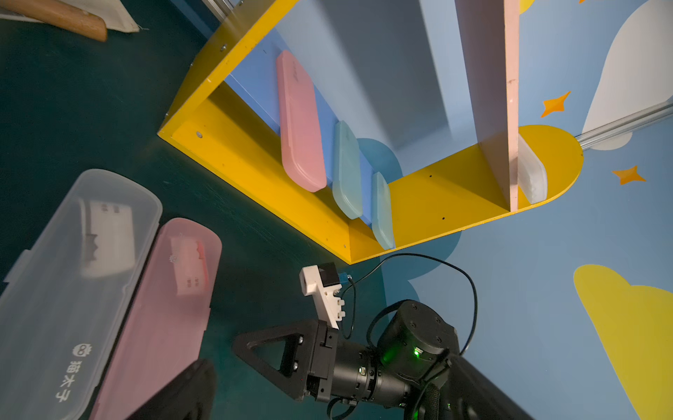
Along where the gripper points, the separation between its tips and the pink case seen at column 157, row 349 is 100 mm.
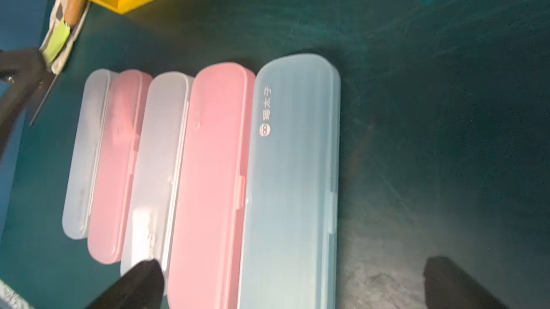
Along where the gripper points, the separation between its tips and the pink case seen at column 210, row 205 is 132 mm.
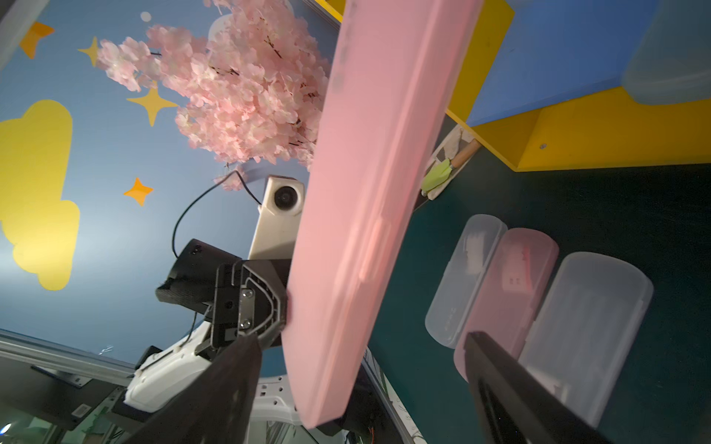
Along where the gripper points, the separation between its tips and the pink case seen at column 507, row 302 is 195 mm.
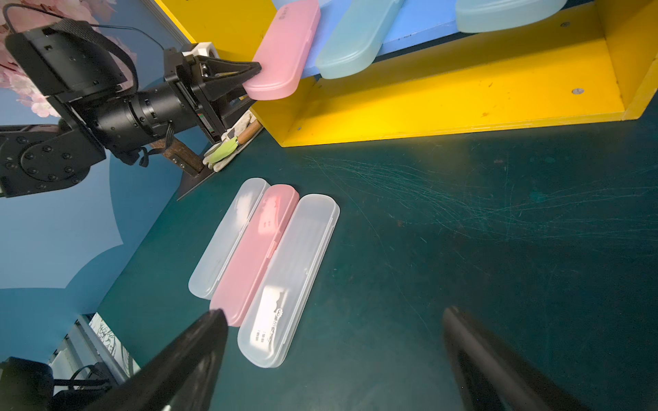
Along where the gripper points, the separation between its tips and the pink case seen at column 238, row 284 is 199 mm.
